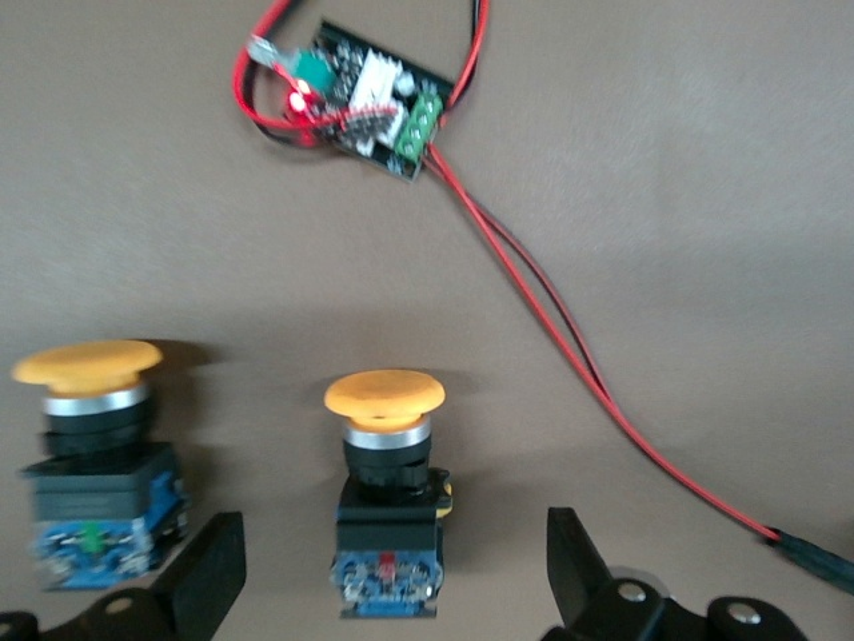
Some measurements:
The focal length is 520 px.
Horizontal alignment with the yellow-capped button @ (x=96, y=367) requires moving which way, left or right?

Left.

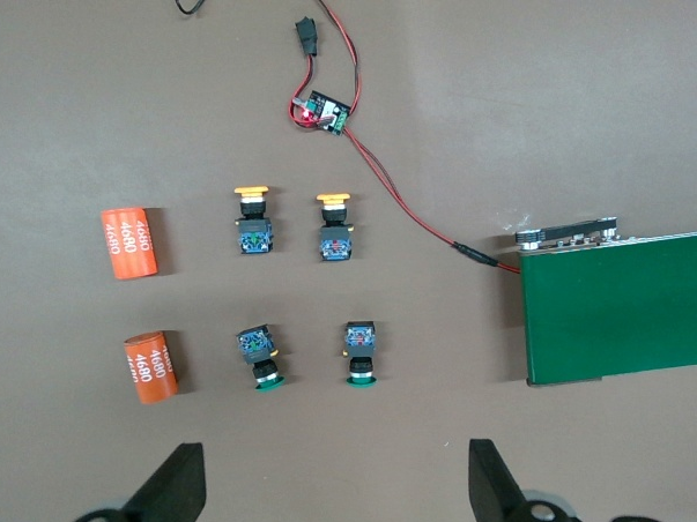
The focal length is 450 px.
Horizontal alignment with the small circuit board @ (x=321, y=106) requires moving which way, left or right?

Left.

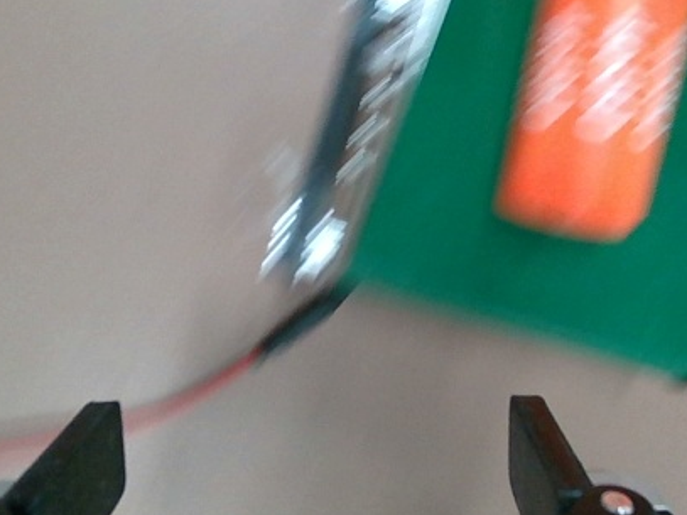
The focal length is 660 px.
Horizontal alignment with the orange cylinder @ (x=616, y=14) requires moving which way, left or right?

Right.

